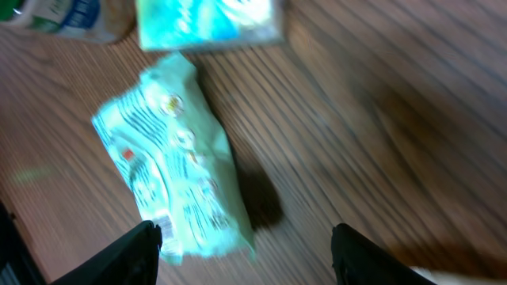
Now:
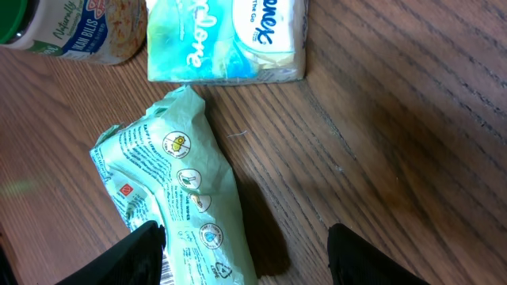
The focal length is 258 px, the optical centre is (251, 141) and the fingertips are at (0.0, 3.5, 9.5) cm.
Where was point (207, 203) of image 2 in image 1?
[202, 160]
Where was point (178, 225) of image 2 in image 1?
[177, 184]
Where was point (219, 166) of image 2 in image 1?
[212, 127]
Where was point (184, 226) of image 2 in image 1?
[182, 185]
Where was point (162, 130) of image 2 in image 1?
[157, 93]
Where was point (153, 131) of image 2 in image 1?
[148, 94]
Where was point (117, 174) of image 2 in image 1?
[118, 139]
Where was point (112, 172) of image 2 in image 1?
[113, 137]
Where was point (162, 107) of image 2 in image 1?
[156, 73]
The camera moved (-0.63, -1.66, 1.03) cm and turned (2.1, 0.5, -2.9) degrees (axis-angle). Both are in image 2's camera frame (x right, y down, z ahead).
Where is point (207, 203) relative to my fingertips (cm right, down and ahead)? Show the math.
In image 1: (202, 160)
Lens distortion: small
With the camera's turn undone = (202, 160) rotated by (-2.1, -0.5, 2.9) degrees = (198, 167)
Disparity in y = 167 - 203 = -36 px
Pixels from centre = 167 - 141 = 26 px
Depth = (focal length * move down - pixels from centre * move ahead) / disparity = (258 * (-1.66) - 26 * 1.03) / (-36) = (-428.28 - 26.78) / (-36) = -455.06 / (-36) = 12.6 cm
Right of the camera = (x - centre x) * depth / focal length = (207 - 251) * 12.6 / 258 = -2.1 cm
Down from the camera = (y - centre y) * depth / focal length = (203 - 141) * 12.6 / 258 = 3.0 cm
From the fingertips = (right, down, depth) - fingertips = (-2.1, 3.0, 12.6) - (0.0, 3.5, 9.5) = (-2.1, -0.5, 3.1) cm
Between the fingers? no
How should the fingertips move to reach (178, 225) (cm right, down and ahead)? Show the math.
In image 1: (177, 184)
Lens distortion: small
With the camera's turn undone = (177, 184) rotated by (-2.1, -0.5, 2.9) degrees = (172, 190)
Disparity in y = 190 - 225 = -35 px
Pixels from centre = 190 - 141 = 49 px
Depth = (focal length * move down - pixels from centre * move ahead) / disparity = (258 * (-1.66) - 49 * 1.03) / (-35) = (-428.28 - 50.47) / (-35) = -478.75 / (-35) = 13.7 cm
Right of the camera = (x - centre x) * depth / focal length = (178 - 251) * 13.7 / 258 = -3.9 cm
Down from the camera = (y - centre y) * depth / focal length = (225 - 141) * 13.7 / 258 = 4.5 cm
From the fingertips = (right, down, depth) - fingertips = (-3.9, 4.5, 13.7) - (0.0, 3.5, 9.5) = (-3.9, 1.0, 4.2) cm
Between the fingers? no
